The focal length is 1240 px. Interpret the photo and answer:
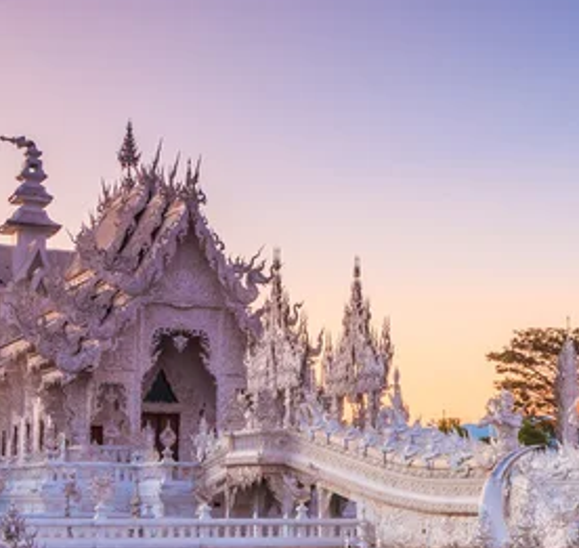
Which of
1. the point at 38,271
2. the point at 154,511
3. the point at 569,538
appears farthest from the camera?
the point at 38,271

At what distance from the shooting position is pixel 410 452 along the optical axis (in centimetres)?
2817

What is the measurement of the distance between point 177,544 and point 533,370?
39.5 meters

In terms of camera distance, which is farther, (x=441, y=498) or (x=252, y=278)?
(x=252, y=278)

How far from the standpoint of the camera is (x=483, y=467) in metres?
25.4

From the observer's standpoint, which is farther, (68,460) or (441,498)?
(68,460)

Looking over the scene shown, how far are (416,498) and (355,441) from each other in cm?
330

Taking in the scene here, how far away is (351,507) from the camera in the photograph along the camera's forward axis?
118 ft

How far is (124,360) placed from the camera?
133 feet

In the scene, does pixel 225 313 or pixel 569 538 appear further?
pixel 225 313

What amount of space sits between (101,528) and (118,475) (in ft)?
32.5

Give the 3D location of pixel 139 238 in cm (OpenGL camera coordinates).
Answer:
(-496, 117, -4113)

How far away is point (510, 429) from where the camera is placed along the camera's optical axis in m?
25.6

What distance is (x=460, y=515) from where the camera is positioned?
25966mm

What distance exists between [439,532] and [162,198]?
60.9ft

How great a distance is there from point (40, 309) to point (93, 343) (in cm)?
324

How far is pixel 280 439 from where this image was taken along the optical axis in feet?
109

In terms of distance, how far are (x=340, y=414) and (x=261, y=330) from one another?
4171 mm

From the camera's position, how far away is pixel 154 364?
41750mm

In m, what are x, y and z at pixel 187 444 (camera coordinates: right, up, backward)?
(-3.56, -5.95, -43.13)

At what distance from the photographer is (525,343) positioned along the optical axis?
63.9 meters

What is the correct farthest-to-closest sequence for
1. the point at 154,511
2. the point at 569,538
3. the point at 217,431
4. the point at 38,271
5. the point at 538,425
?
the point at 538,425, the point at 38,271, the point at 217,431, the point at 154,511, the point at 569,538

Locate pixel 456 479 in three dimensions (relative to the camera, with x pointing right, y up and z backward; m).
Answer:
(3.52, -4.34, -26.11)
